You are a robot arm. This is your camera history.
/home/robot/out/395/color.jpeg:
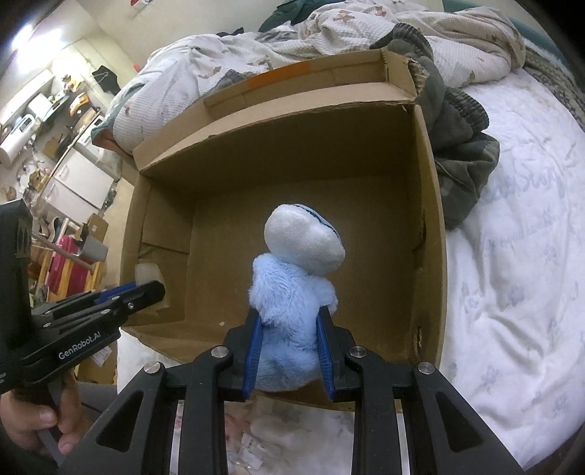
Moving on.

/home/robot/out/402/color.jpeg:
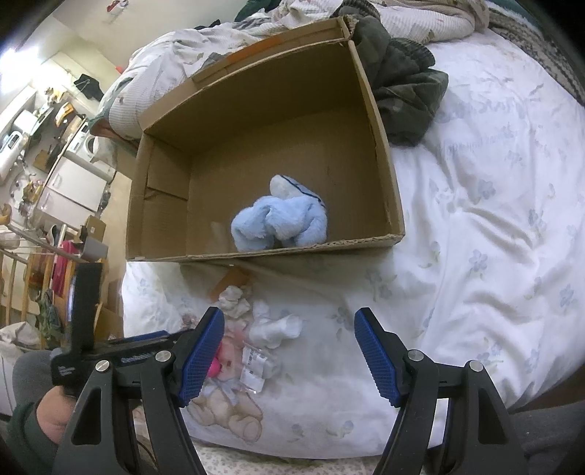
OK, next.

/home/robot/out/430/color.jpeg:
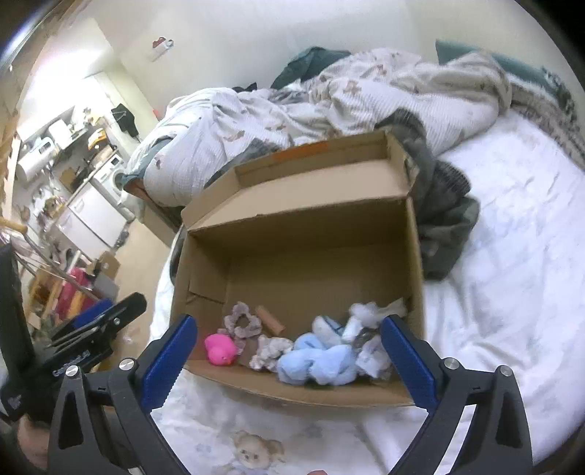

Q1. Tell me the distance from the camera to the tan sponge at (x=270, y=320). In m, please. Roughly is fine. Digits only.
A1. 0.30

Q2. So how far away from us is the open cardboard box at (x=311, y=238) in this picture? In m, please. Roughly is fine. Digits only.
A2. 0.29

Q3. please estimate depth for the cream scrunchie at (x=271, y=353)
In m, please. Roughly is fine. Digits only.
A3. 0.26

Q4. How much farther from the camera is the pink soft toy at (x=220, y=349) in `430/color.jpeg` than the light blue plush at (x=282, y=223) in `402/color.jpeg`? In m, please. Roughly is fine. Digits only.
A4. 0.10

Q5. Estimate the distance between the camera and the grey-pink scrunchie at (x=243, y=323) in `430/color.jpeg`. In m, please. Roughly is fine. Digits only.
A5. 0.32

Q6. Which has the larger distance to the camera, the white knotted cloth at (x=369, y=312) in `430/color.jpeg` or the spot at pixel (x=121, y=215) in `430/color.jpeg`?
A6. spot at pixel (x=121, y=215) in `430/color.jpeg`

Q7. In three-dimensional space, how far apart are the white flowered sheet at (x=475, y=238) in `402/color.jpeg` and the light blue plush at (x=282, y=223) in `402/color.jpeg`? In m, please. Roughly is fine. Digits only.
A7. 0.19

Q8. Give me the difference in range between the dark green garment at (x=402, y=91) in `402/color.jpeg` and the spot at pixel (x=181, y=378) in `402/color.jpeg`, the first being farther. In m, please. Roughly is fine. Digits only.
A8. 0.11

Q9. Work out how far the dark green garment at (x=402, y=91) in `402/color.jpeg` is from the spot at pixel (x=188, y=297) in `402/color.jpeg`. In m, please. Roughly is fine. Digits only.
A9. 0.36

